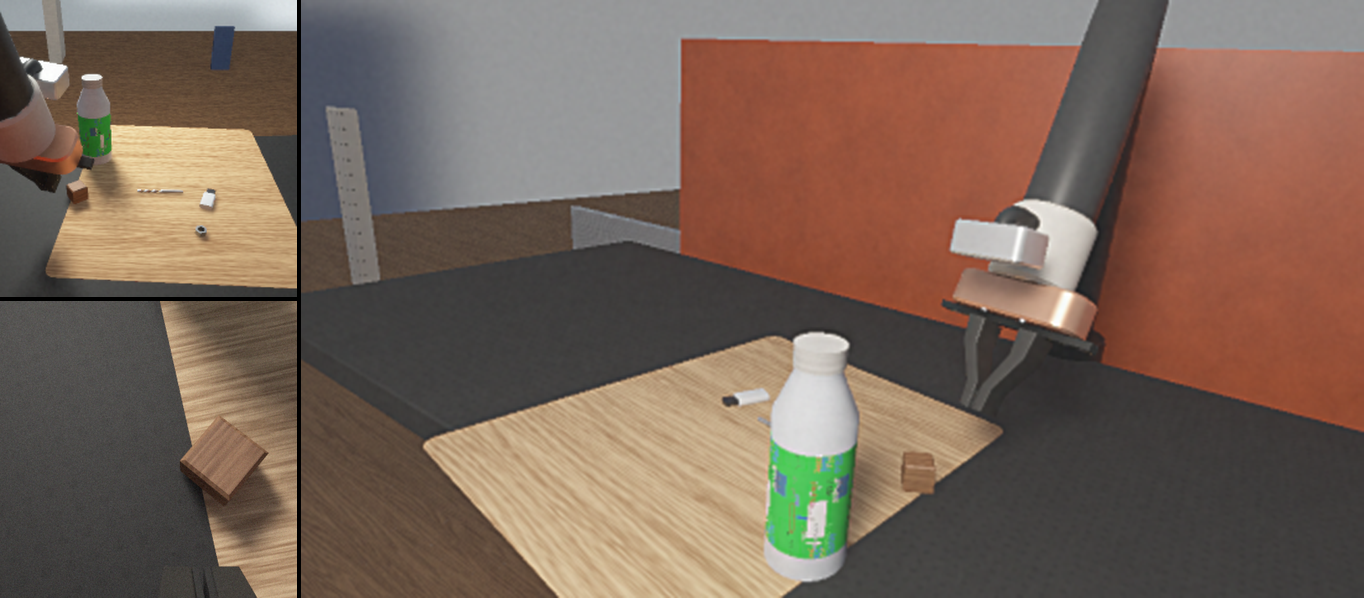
Which object lies further away from the lens, the surface at x=223, y=313 or the block seen at x=222, y=460?
The surface at x=223, y=313 is farther.
the depth at the surface at x=200, y=394? Round it.
18 cm or so.
Say the depth of the surface at x=176, y=335. Round it.
18 cm.
Let me check the distance from the surface at x=124, y=485 to the block seen at x=222, y=460. Round it.
Just about 4 cm.
From the camera's point of view, is the surface at x=130, y=381 more than 9.3 cm away? Answer yes or no.
yes
Judging from the image, how far is the surface at x=109, y=351 from the surface at x=6, y=573? Round it.
roughly 10 cm
Give me the depth of the surface at x=6, y=573. Round it.
17 cm or so.
Along the viewing direction, how far away is the surface at x=109, y=351? Round it.
It's roughly 19 cm from the lens.
